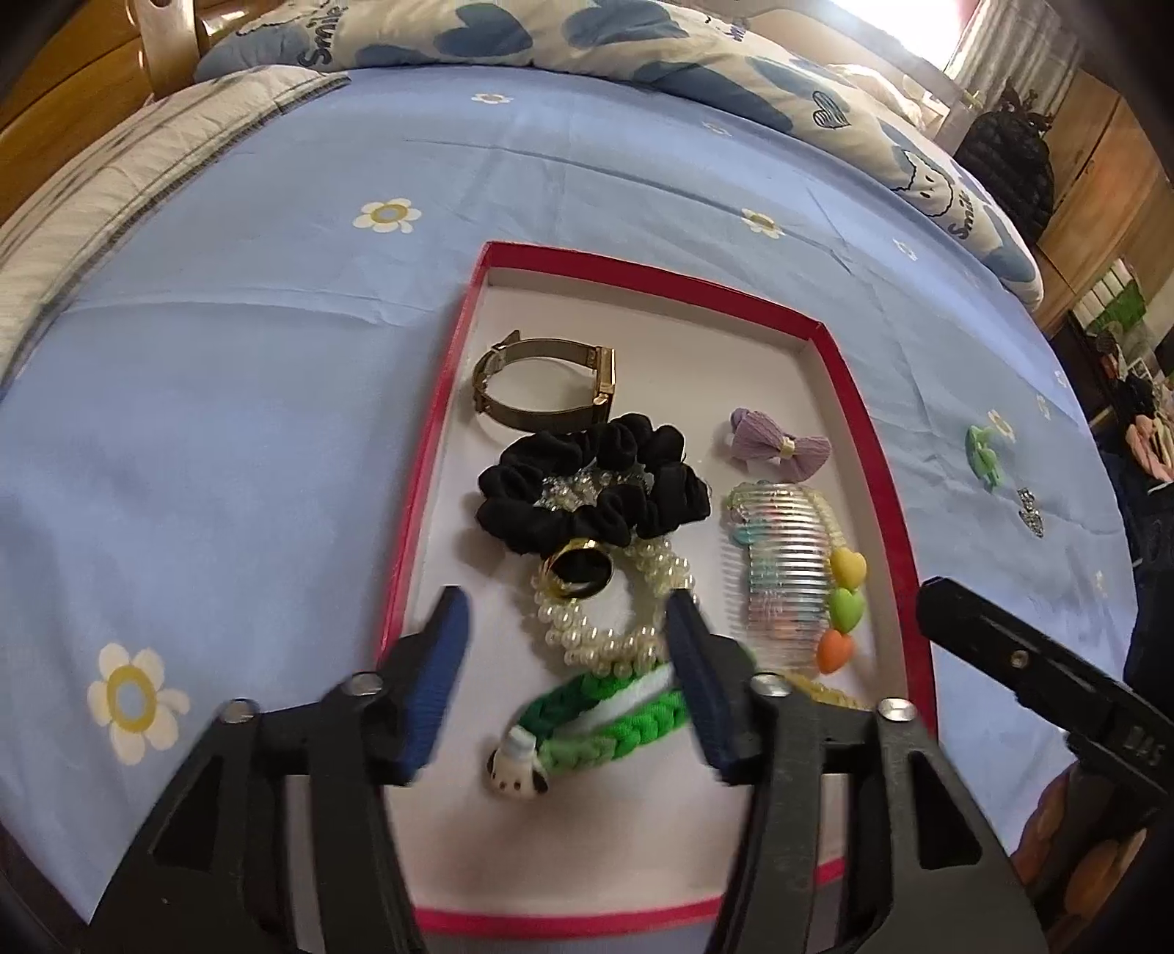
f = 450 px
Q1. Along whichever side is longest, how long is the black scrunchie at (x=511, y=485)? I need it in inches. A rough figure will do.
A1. 3 inches

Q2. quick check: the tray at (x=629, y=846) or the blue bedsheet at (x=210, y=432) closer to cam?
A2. the tray

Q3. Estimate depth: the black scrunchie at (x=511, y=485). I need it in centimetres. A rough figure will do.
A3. 15 centimetres

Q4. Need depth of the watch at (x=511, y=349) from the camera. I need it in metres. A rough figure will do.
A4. 0.20 metres

